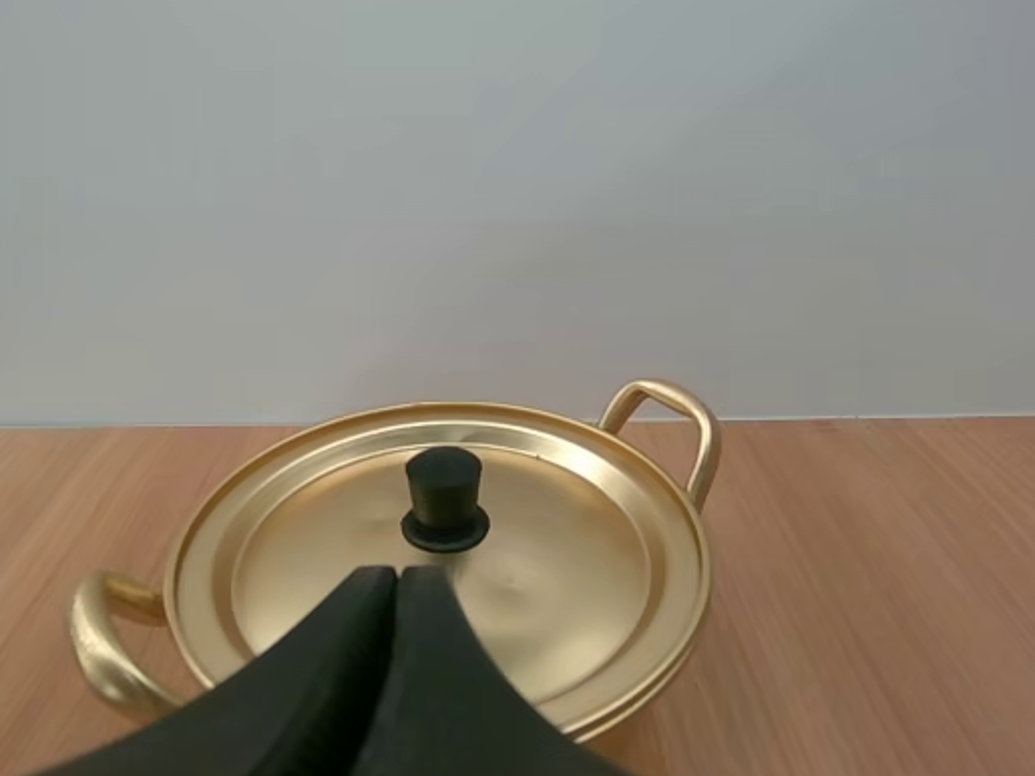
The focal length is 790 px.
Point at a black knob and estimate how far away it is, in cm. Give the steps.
Pixel: (447, 521)
Opposite edges: (445, 447), (445, 551)
Size in pixels = 551 - 447 = 104 px
True size: about 3.2 cm
Depth = focal length * true size / size in pixels = 790 * 3.2 / 104 = 24.3 cm
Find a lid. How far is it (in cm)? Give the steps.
Pixel: (567, 543)
Opposite edges: (165, 589), (707, 561)
Size in pixels = sqrt((707 - 165)^2 + (589 - 561)^2) = 543 px
True size: about 15.9 cm
Depth = focal length * true size / size in pixels = 790 * 15.9 / 543 = 23.1 cm
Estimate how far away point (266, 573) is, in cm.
23.4
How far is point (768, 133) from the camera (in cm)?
37.0
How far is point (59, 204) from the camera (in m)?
0.384
